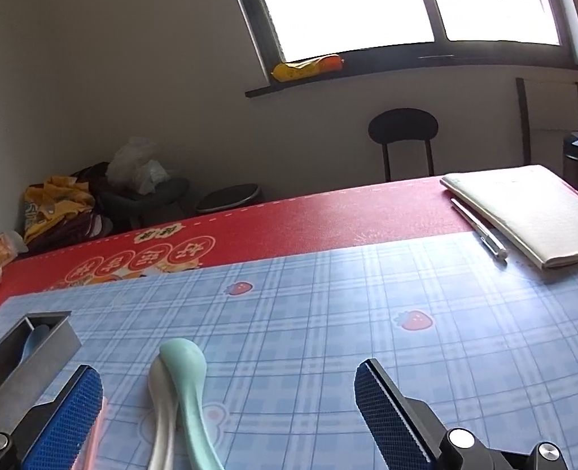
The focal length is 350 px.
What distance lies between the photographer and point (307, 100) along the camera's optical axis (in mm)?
1188

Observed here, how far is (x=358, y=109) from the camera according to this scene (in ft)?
3.86

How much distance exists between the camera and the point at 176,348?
24.1 centimetres

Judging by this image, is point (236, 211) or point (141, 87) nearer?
point (236, 211)

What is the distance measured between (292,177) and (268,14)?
2.196ft

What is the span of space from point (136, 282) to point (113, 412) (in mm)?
232

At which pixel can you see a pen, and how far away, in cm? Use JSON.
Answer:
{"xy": [487, 240], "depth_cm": 32.0}

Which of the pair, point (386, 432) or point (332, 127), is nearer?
point (386, 432)

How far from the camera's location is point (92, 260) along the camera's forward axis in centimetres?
56.0

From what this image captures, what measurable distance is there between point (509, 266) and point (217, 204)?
1.02 m

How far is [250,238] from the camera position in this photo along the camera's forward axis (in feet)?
1.55

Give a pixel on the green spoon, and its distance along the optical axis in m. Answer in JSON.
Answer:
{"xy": [189, 394], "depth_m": 0.211}

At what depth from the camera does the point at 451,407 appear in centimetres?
17.5

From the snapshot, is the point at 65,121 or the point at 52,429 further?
the point at 65,121

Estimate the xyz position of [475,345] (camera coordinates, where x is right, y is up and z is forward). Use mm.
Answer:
(136, -72, 213)

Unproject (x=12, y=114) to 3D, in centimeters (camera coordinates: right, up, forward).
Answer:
(-98.3, 49.6, 93.8)

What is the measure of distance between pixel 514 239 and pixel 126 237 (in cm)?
63.2

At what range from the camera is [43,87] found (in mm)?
1101

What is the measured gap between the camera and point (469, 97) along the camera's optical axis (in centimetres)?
110.0
